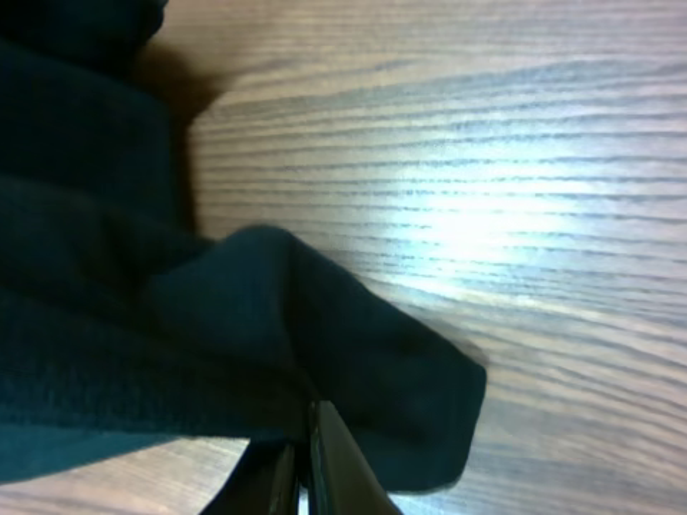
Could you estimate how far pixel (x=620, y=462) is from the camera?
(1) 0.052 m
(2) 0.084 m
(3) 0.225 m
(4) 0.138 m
(3)
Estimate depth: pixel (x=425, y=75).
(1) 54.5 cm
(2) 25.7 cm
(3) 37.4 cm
(2)
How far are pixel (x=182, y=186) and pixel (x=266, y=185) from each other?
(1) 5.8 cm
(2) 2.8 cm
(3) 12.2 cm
(1)
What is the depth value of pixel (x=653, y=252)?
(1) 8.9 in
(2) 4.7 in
(1)
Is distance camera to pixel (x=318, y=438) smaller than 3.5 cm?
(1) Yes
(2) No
(2)
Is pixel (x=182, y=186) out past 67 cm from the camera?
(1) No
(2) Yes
(1)
